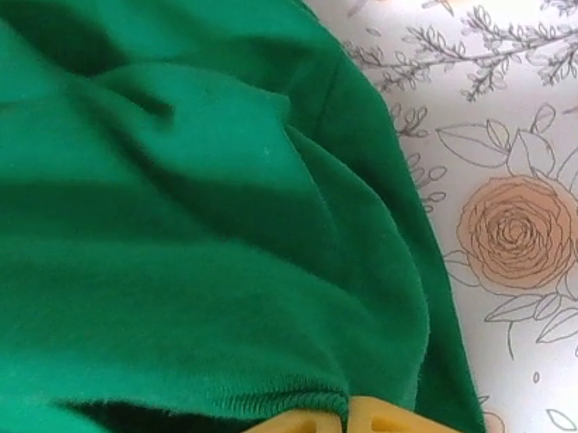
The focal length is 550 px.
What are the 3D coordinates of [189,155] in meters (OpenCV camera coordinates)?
(-0.025, -0.016, 0.144)

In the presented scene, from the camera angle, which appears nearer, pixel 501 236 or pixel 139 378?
pixel 139 378

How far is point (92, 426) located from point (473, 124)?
0.482 feet

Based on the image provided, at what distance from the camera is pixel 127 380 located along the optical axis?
0.097 metres

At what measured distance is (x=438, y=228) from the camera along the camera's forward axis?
0.186m

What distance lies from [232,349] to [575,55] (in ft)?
0.513

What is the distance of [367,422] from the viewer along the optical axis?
0.080 m

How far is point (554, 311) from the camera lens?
17.1 centimetres

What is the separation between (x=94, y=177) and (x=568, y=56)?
0.511ft

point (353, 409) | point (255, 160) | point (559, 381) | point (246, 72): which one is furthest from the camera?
point (246, 72)

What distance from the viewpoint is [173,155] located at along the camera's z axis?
0.144 m

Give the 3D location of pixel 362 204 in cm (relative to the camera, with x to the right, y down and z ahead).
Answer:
(2.1, -0.3, 15.4)

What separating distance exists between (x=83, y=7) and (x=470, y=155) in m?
0.149

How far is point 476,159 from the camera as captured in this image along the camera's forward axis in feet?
0.607

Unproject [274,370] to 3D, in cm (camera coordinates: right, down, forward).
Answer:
(-0.2, 2.6, 9.2)

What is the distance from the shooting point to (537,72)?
0.182 m

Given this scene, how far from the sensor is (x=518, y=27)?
0.186 metres

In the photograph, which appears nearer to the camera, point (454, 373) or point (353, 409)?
point (353, 409)

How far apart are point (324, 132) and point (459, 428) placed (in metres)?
0.104

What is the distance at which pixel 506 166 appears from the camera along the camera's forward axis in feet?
0.595

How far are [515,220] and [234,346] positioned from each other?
0.392 feet

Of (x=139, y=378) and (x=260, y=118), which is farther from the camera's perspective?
(x=260, y=118)

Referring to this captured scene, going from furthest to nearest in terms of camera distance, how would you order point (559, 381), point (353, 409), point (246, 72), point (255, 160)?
point (246, 72), point (559, 381), point (255, 160), point (353, 409)
